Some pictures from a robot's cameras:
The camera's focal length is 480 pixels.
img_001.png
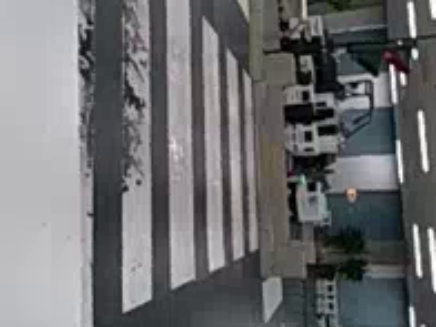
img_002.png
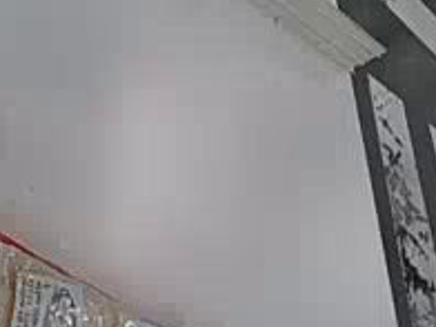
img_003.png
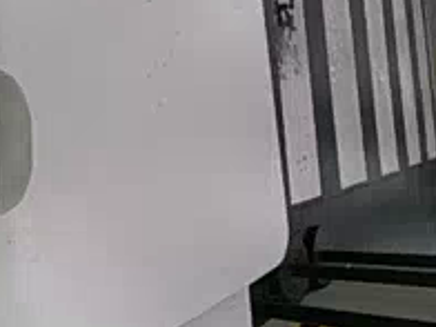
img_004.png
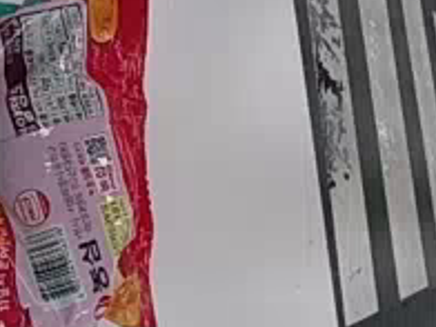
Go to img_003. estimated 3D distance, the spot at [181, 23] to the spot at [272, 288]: 1.95 m
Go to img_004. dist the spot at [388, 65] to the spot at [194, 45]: 3.23 m
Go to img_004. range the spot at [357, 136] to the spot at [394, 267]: 0.77 m
